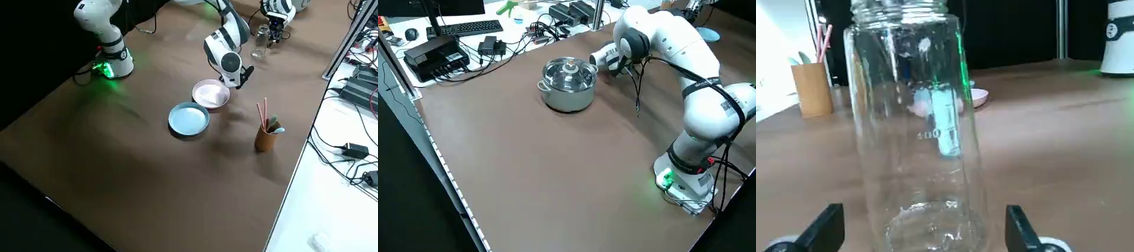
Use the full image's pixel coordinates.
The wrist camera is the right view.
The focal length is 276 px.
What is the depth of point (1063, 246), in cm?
12.0
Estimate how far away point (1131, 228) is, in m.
0.185
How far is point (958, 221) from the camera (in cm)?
17.2
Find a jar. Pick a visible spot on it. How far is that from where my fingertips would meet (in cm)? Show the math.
Where the fingertips would meet: at (926, 208), depth ≈ 15.6 cm
Jar: at (915, 130), depth ≈ 15.4 cm
Ahead = object depth - fingertip depth = 15.4 - 15.6 = -0.2 cm
Right of the fingertips ≈ -0.6 cm
Down from the fingertips ≈ -4.4 cm
Distance = √(ahead² + right² + down²) = √((-0.2)² + (-0.6)² + (-4.4)²) = 4.4 cm
